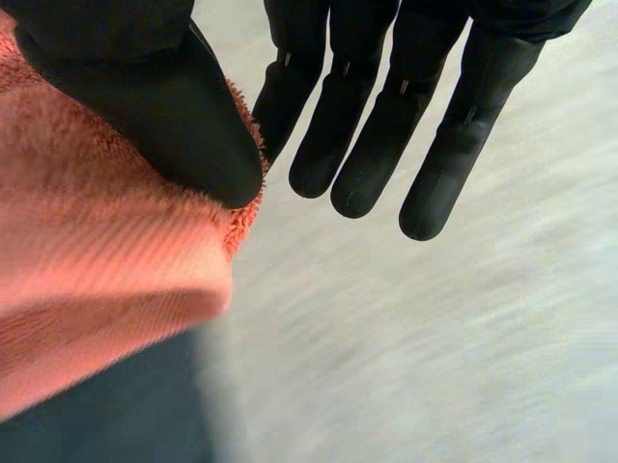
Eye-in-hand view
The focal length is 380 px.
How far does the camera sit from pixel x=404, y=415? (Unit: centimeters)
=> The depth of pixel x=404, y=415 is 63.4 cm.
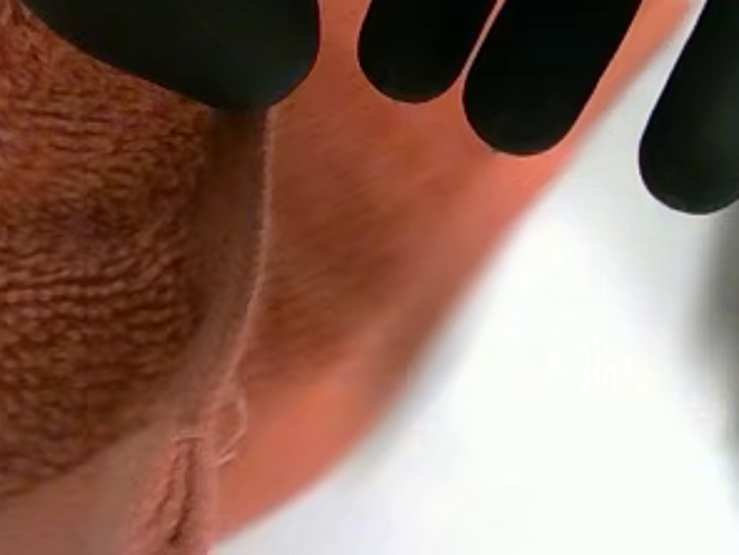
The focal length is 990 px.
How far does the camera sit from pixel x=218, y=536? (Unit: centimeters)
=> The depth of pixel x=218, y=536 is 15.5 cm.
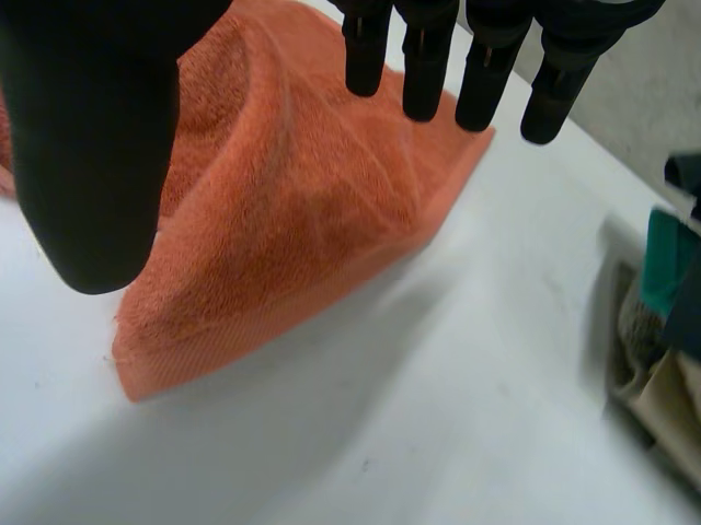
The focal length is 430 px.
How far does the camera sit from pixel x=387, y=261? (Unit: centimeters)
=> The depth of pixel x=387, y=261 is 25.2 cm.
